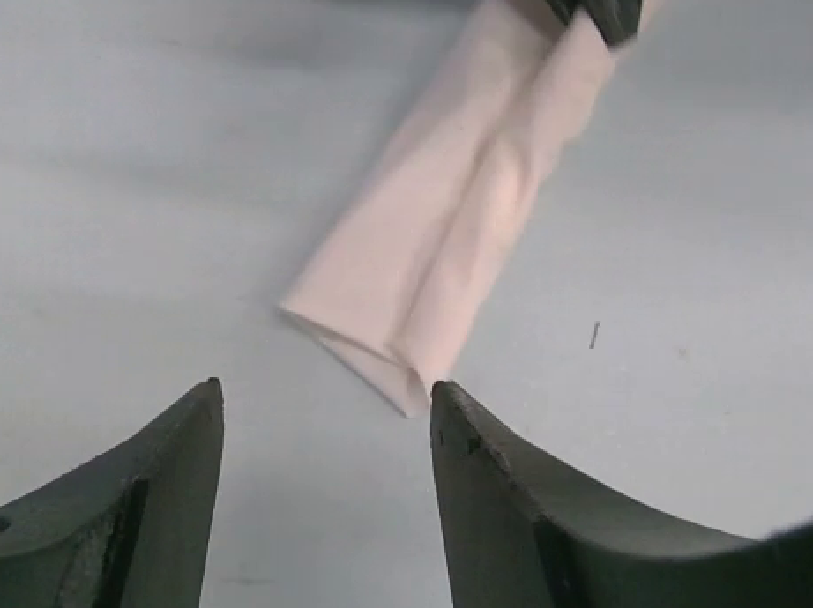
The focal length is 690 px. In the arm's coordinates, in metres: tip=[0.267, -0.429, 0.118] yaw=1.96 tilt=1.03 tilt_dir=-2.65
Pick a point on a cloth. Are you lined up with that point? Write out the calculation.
Cloth: at (390, 291)
Going straight down, the gripper lands at: (374, 406)
Offset right in the picture ≈ 0.006 m
Offset up in the picture ≈ 0.041 m
Picture right, in the arm's axes = (cos(yaw), sin(yaw)) = (cos(1.96), sin(1.96)) = (-0.379, 0.925)
Picture up, in the arm's axes = (-sin(yaw), cos(yaw)) = (-0.925, -0.379)
Move = offset right × picture right + offset up × picture up = 0.006 × (-0.379, 0.925) + 0.041 × (-0.925, -0.379) = (-0.040, -0.010) m
Target = tip + move = (0.267, -0.429) + (-0.040, -0.010) = (0.227, -0.439) m
Length of the move = √((-0.040)² + (-0.010)²) = 0.041 m
Lined up (within 0.02 m)? 0.041 ≥ 0.02, so no
